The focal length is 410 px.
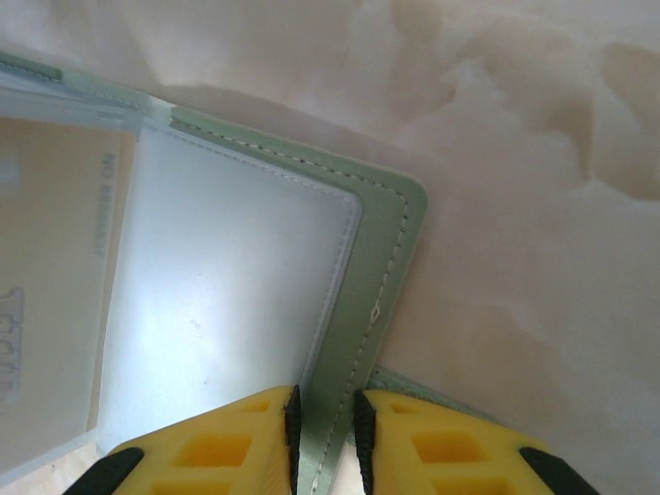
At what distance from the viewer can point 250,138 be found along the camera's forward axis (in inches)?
3.50

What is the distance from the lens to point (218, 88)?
9.1 centimetres

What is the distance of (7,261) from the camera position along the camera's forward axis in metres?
0.084

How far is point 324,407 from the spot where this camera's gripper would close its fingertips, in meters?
0.002

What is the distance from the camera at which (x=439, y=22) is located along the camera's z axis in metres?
0.072

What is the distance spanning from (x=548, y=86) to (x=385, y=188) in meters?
0.033

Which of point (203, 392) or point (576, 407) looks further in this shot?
point (203, 392)

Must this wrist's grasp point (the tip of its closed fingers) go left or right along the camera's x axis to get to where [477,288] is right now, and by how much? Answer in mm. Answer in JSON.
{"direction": "right", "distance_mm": 28}

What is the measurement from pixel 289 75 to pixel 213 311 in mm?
57

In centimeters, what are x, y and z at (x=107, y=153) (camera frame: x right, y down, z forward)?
(-5.3, -2.3, 9.5)

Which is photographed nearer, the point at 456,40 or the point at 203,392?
the point at 456,40

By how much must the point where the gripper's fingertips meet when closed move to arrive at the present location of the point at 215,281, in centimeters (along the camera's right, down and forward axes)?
(-2.8, -2.8, 0.4)

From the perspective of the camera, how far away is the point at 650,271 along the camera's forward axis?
0.067 m

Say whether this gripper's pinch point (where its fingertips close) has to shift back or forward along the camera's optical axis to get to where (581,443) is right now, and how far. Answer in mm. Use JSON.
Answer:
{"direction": "back", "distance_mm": 17}

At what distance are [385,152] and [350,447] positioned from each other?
0.069 metres

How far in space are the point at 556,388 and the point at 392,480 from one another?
0.037 m

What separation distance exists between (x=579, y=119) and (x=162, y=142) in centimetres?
8.6

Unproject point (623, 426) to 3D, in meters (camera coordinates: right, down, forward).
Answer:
(0.054, 0.032, 0.073)

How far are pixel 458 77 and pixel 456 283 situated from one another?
3.8 centimetres

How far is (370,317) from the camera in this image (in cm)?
8.5

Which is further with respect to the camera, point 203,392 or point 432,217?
point 203,392

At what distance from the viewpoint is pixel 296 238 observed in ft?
0.285

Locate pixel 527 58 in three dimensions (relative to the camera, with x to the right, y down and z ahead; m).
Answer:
(0.033, -0.033, 0.068)

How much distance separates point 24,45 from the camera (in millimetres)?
111

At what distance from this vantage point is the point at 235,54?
0.288 feet

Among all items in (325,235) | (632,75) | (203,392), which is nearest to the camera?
(632,75)

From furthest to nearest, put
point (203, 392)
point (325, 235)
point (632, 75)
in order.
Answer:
1. point (203, 392)
2. point (325, 235)
3. point (632, 75)
